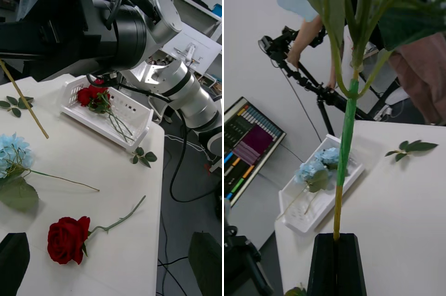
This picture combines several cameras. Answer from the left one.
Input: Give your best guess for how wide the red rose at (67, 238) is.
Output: roughly 7.1 centimetres
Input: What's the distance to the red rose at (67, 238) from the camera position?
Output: roughly 33.4 centimetres
